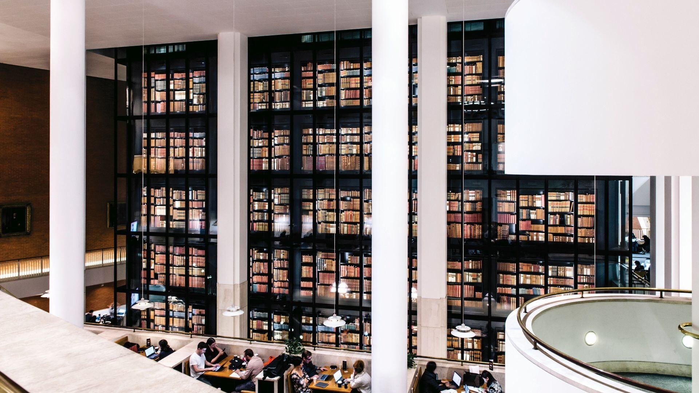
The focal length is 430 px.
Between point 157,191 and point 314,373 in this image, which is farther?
point 157,191

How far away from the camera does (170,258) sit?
347 inches

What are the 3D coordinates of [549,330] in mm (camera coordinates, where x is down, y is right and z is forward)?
(1069, 1598, 3406)

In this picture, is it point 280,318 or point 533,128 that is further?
point 280,318

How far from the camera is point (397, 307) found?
13.6 feet

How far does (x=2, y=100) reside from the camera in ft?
32.0

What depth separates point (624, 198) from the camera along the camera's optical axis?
22.3 feet

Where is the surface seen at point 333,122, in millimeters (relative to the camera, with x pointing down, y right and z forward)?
(-1391, -303, 7965)

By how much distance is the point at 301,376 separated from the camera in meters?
5.64

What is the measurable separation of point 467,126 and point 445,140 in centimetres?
65

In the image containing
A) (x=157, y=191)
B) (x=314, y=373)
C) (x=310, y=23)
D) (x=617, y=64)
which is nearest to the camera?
(x=617, y=64)

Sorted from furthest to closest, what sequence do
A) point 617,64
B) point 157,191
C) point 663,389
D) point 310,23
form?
point 157,191 → point 310,23 → point 663,389 → point 617,64

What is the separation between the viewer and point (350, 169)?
7.91 m

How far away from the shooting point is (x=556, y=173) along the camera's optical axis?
1.11 metres

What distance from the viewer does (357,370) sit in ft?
18.0

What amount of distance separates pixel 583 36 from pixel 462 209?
6419 mm

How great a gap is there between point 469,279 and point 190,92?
652 centimetres

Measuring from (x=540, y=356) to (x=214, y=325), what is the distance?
7546 millimetres

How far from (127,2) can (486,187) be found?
21.8 feet

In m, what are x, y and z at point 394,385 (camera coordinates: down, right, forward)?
(1.84, 0.44, 4.15)

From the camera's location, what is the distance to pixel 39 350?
4.45 feet

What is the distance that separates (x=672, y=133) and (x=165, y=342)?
7.00 metres

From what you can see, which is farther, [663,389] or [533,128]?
[663,389]
